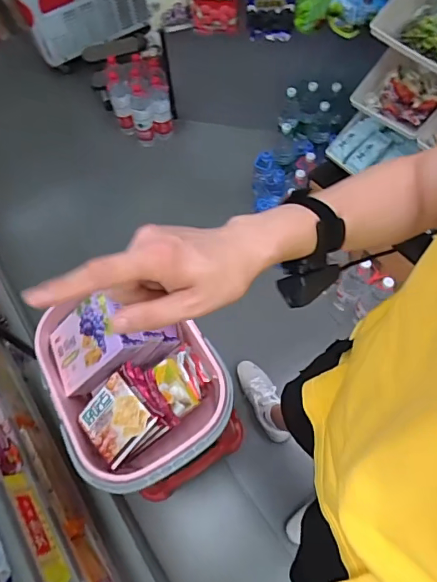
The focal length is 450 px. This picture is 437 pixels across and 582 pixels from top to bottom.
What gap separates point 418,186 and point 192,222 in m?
1.978

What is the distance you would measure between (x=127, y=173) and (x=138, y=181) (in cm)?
6.8

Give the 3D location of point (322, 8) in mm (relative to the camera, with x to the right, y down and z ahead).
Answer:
(349, -947, 1405)

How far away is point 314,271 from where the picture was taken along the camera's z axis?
0.432 meters

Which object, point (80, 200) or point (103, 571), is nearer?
point (103, 571)

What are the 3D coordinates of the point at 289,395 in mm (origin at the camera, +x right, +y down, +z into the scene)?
(160, 230, 1031)

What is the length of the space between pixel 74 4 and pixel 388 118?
5.051 ft

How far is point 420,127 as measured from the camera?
45.25 inches

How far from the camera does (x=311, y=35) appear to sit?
1.545 metres

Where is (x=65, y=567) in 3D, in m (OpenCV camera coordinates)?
(-0.277, 0.493, 0.852)

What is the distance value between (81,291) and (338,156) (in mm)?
1221

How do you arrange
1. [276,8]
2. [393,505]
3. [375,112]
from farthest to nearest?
[276,8] → [375,112] → [393,505]

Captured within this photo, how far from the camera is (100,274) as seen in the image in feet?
0.955

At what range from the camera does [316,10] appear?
1.409 m

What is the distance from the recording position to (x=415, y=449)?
32.3cm

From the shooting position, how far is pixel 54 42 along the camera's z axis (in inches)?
77.24

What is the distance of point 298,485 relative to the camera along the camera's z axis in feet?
4.619

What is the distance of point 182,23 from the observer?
1512mm

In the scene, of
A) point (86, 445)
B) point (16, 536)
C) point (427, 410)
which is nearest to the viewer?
point (427, 410)

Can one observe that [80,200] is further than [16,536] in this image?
Yes

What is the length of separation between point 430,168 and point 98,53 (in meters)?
2.143

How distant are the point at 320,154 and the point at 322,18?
0.480m

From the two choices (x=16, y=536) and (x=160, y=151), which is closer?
(x=16, y=536)
